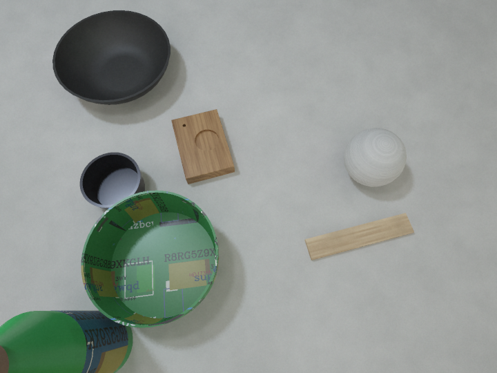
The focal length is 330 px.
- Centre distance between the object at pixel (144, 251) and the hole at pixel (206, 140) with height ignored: 15.0 centimetres
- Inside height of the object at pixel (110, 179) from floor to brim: 2.7 centimetres
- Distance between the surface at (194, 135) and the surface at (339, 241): 21.1 centimetres
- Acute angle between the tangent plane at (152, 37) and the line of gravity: 37 deg
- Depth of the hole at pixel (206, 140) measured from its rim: 0.4 centimetres
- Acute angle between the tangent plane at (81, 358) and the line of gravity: 0 deg
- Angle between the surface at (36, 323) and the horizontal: 63 deg
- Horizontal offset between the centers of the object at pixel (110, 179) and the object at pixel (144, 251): 10.5 centimetres
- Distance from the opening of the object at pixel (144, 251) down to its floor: 5.5 centimetres
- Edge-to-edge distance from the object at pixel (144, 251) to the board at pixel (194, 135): 3.5 centimetres
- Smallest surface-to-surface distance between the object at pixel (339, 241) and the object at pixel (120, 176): 19.4 centimetres
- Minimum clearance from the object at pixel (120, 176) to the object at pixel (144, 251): 1.1 centimetres
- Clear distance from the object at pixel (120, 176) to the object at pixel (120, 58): 6.3 centimetres
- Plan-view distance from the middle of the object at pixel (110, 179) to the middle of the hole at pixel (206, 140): 11.7 centimetres
